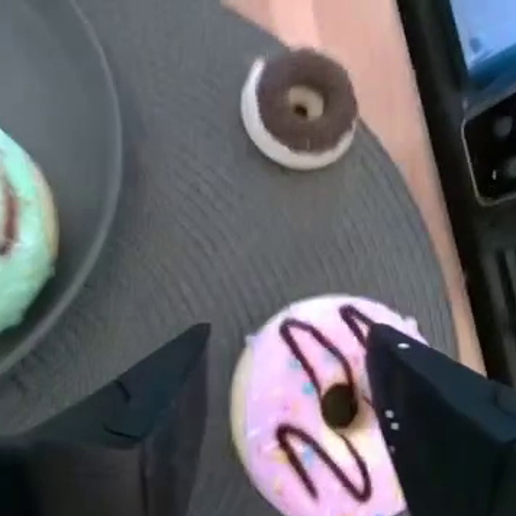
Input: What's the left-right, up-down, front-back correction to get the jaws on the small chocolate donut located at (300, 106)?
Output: Move the gripper 11 mm to the right, 51 mm up and 104 mm forward.
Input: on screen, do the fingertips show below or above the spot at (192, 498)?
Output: In the image, the fingertips are above the spot at (192, 498).
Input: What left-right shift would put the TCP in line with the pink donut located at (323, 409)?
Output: That's 16 mm to the right.
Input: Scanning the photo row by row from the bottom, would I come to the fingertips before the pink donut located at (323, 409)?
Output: No.
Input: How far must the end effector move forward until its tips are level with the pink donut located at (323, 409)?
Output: Roughly 37 mm ahead of the tips.
